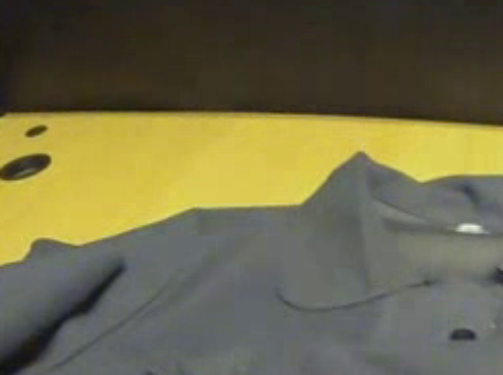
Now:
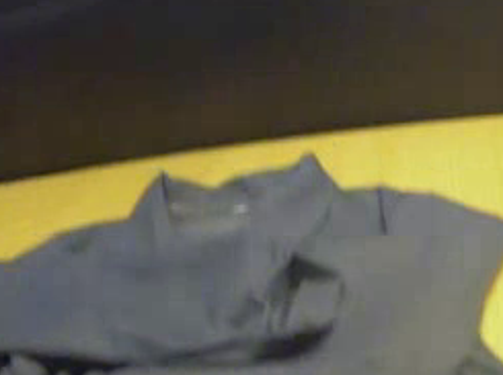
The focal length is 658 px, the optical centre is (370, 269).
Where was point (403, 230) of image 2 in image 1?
out of view
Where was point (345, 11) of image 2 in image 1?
out of view
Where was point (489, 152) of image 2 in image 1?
out of view
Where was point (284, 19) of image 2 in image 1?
out of view
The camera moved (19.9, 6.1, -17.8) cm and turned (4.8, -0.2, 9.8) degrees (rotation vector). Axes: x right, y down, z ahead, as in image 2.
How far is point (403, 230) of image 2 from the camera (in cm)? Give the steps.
Same point in image 1: out of view, so can't triangulate
Depth ≈ 50.1 cm
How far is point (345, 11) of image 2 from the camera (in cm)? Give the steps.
Same point in image 1: out of view, so can't triangulate
Depth ≈ 63.3 cm
